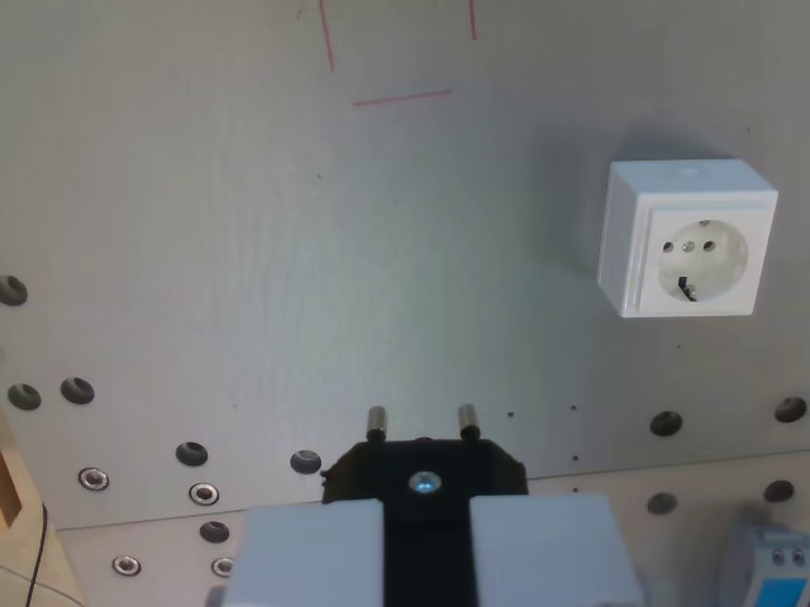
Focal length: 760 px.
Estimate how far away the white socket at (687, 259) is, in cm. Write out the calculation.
Real size: about 7.3 cm
Edge pixels: (686, 160), (689, 314)
Size in the image = sqrt((689 - 686)^2 + (314 - 160)^2) = 154 px
Distance = focal length * real size / size in the image = 760 * 7.3 / 154 = 36.0 cm
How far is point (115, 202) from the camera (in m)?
0.377
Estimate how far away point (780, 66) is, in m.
0.354
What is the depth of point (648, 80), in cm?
35.5
